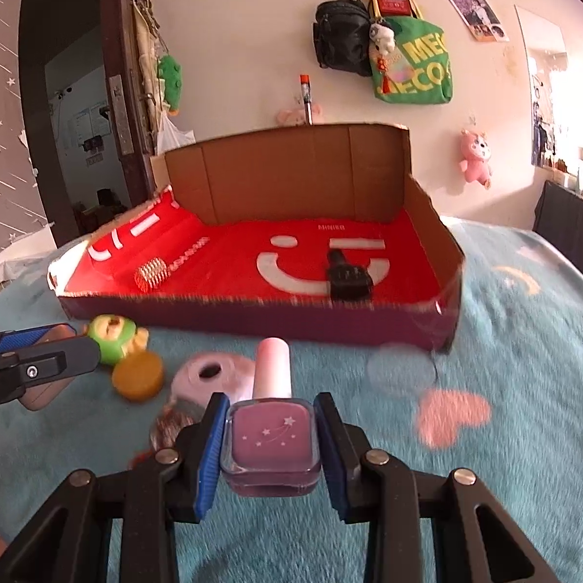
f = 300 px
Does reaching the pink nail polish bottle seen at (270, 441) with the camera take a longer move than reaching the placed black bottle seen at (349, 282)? no
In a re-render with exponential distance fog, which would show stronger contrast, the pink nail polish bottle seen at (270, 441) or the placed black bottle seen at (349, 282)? the pink nail polish bottle
